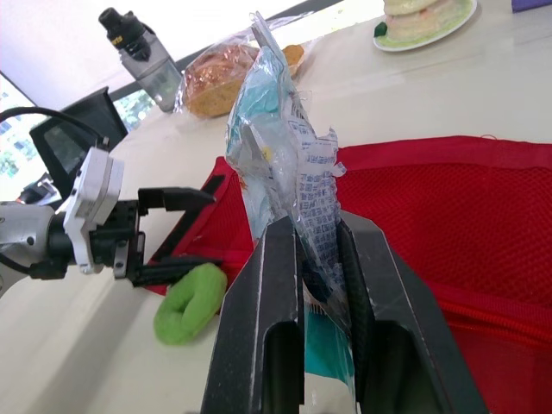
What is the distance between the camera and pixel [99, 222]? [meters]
around 0.264m
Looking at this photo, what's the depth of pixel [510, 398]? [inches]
around 5.8in
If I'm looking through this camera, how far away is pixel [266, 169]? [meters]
around 0.088m
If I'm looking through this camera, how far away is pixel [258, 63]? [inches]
around 3.8in
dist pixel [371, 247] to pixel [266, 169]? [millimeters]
around 34mm
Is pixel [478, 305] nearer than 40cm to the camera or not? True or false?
true
